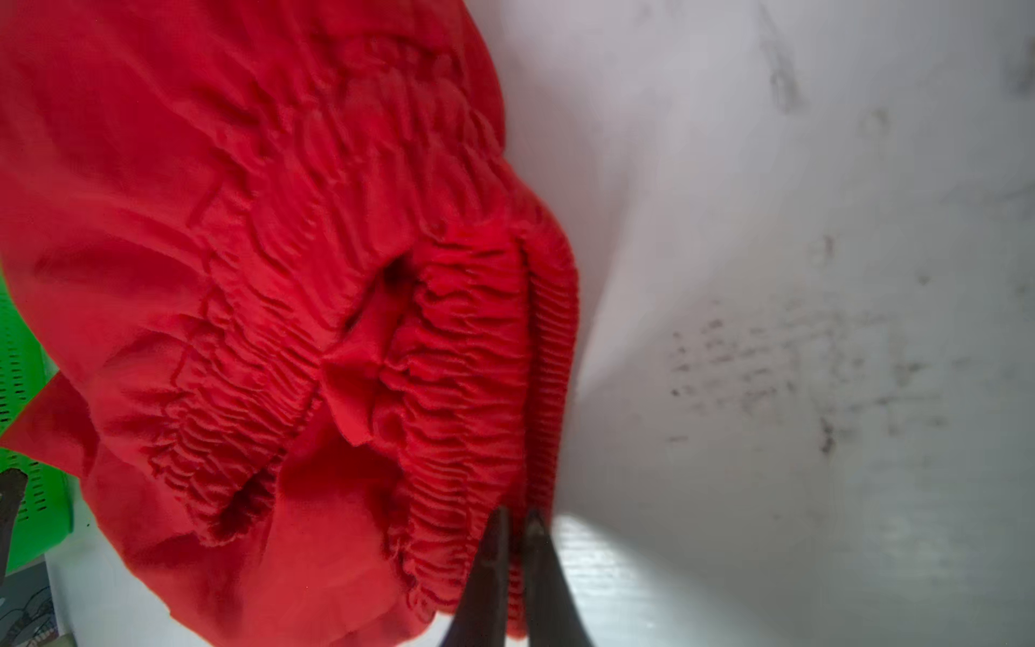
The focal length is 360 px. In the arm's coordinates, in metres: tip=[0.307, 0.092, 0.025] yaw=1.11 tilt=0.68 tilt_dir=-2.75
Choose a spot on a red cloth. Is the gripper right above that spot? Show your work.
Red cloth: pixel (289, 268)
Spot straight below the gripper: (536, 500)
Offset right in the image ≈ -0.044 m
Offset up in the image ≈ 0.062 m
Image right, in the arm's axes = (cos(yaw), sin(yaw)) = (cos(1.11), sin(1.11)) = (0.445, 0.896)
Image up, in the arm's axes = (-sin(yaw), cos(yaw)) = (-0.896, 0.445)
Move = offset right × image right + offset up × image up = -0.044 × (0.445, 0.896) + 0.062 × (-0.896, 0.445) = (-0.075, -0.012) m
Goal = tip + move = (0.307, 0.092) + (-0.075, -0.012) = (0.232, 0.080) m
Distance to move = √((-0.075)² + (-0.012)²) = 0.076 m
Lined up (within 0.02 m)? 0.076 ≥ 0.02, so no
